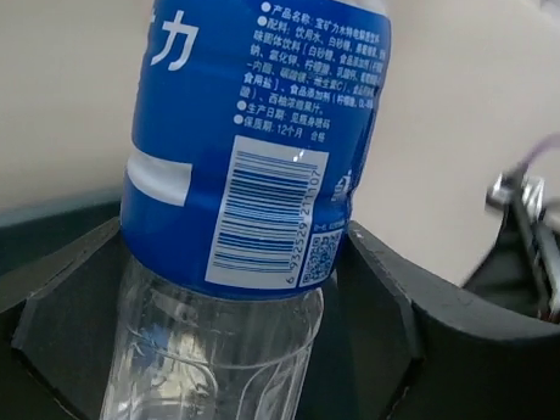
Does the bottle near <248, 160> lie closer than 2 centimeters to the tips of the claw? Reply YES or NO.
NO

